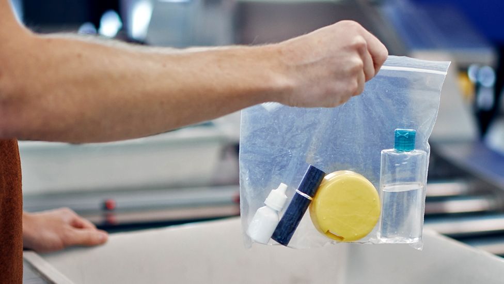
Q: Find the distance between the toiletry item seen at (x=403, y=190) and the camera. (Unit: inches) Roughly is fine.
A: About 31 inches
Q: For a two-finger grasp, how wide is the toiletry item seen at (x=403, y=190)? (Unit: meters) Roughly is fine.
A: About 0.04 meters
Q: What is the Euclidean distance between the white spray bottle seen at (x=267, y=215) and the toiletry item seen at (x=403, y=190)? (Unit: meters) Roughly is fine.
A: About 0.14 meters
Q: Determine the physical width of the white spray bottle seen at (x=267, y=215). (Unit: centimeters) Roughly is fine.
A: About 2 centimeters
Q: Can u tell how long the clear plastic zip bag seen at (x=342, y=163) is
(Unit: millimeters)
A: About 222 millimeters
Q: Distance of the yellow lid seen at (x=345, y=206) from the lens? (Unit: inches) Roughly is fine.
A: About 30 inches
